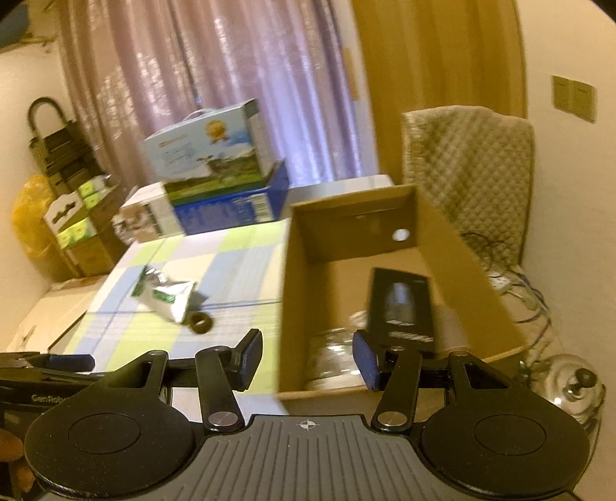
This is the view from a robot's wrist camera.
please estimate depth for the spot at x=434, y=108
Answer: 627 mm
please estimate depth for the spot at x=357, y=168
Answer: 1578 mm
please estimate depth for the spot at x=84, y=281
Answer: 1240 mm
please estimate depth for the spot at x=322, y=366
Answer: 341 mm
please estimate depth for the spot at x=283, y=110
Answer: 1415 mm
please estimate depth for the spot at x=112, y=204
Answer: 1253 mm
